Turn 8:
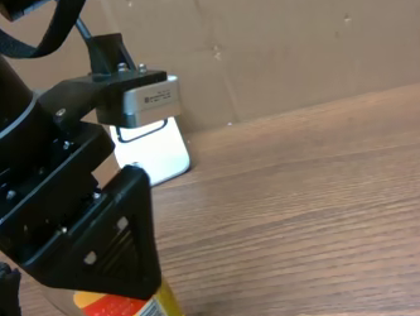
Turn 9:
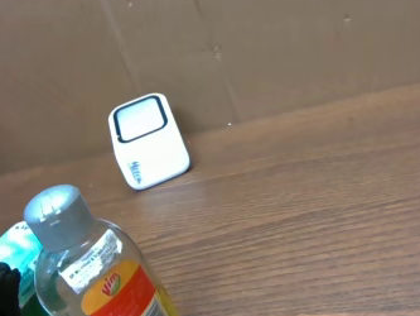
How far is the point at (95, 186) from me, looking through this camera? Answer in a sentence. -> In camera coordinates, the point at (95, 186) has a depth of 62.9cm.
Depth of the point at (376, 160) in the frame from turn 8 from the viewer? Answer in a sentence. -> From where the picture was taken, the point at (376, 160) in the frame from turn 8 is about 43.4cm away.
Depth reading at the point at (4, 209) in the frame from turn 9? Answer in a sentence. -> The distance from the camera to the point at (4, 209) in the frame from turn 9 is 67.3cm.
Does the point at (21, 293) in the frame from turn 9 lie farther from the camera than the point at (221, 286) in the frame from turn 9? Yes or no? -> no
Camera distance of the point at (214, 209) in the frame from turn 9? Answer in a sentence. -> Looking through the camera, the point at (214, 209) in the frame from turn 9 is about 46.5cm away.
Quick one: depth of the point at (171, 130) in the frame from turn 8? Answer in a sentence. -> The point at (171, 130) in the frame from turn 8 is at a depth of 55.0cm.
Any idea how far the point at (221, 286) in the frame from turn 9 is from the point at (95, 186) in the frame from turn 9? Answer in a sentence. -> From the point at (221, 286) in the frame from turn 9 to the point at (95, 186) in the frame from turn 9 it is 33.2cm.
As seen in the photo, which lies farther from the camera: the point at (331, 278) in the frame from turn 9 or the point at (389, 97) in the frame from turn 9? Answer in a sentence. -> For the point at (331, 278) in the frame from turn 9 versus the point at (389, 97) in the frame from turn 9, the deeper object is the point at (389, 97) in the frame from turn 9.
